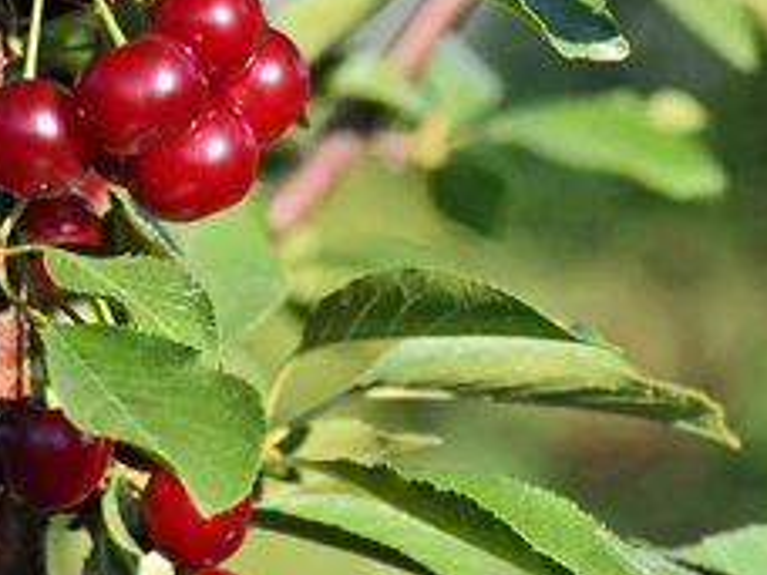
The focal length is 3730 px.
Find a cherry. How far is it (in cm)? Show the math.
Location: (139, 95)
Edges: (85, 126), (196, 65)
Size in the image = sqrt((196 - 85)^2 + (126 - 65)^2) = 127 px
Actual size ≈ 1.8 cm
Depth = focal length * actual size / size in the image = 3730 * 1.8 / 127 = 52.9 cm
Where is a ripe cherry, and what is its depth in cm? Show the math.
Location: (200, 169)
Edges: (136, 200), (257, 136)
Size in the image = sqrt((257 - 136)^2 + (200 - 136)^2) = 137 px
Actual size ≈ 2.0 cm
Depth = focal length * actual size / size in the image = 3730 * 2.0 / 137 = 54.5 cm
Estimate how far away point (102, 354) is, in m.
0.51
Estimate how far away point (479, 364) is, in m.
0.62
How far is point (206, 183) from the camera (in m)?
0.54
